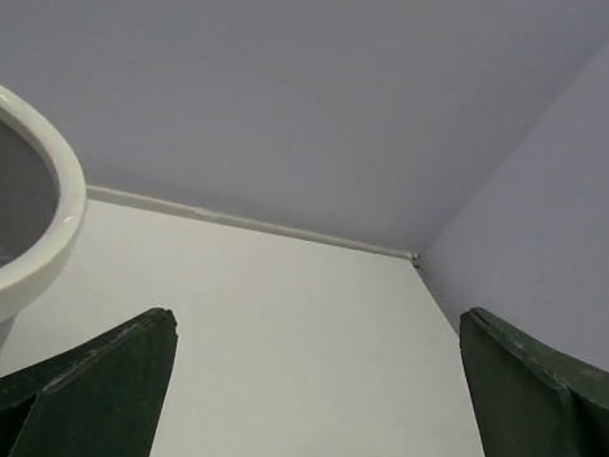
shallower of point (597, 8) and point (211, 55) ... point (211, 55)
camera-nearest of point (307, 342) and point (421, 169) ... point (307, 342)
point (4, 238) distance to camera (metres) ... 0.38
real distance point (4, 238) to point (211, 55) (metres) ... 0.43
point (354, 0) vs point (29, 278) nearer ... point (29, 278)
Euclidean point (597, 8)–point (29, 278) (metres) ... 0.95
